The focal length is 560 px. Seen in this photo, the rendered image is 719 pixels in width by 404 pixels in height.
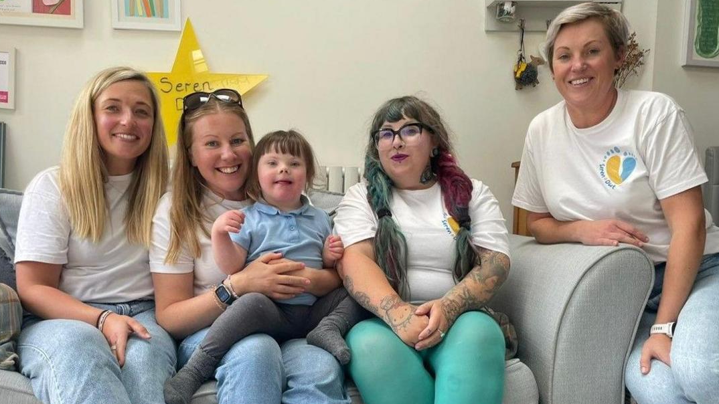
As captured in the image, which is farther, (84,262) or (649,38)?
(649,38)

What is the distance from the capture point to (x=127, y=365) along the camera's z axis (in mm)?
1129

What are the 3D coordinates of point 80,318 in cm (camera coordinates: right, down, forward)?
(-63, 26, 125)

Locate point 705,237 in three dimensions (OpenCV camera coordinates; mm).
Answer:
(853, 87, 1371)

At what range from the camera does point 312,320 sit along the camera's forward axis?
1388 mm

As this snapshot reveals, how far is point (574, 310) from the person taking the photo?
4.03 feet

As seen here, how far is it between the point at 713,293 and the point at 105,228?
1.46 m

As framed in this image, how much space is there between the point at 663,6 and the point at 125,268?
8.17ft

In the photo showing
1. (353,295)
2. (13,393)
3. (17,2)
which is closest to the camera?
(13,393)

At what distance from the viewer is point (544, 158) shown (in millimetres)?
1556

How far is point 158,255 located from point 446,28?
1687mm

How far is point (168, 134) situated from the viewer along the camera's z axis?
238 cm

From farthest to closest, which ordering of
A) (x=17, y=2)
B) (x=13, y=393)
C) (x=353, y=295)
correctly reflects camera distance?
1. (x=17, y=2)
2. (x=353, y=295)
3. (x=13, y=393)

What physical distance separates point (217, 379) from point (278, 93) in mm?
1531

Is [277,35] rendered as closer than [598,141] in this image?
No

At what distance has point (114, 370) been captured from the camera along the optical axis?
1.08m

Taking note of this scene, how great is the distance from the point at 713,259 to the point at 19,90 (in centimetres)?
256

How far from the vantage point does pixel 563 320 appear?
48.5 inches

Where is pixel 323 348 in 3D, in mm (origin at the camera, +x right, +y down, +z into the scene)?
(-82, 328, 1243)

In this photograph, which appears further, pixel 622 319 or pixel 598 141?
pixel 598 141

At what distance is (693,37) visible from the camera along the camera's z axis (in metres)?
2.55

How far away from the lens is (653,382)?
1164 mm

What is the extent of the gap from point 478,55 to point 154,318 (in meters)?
1.82
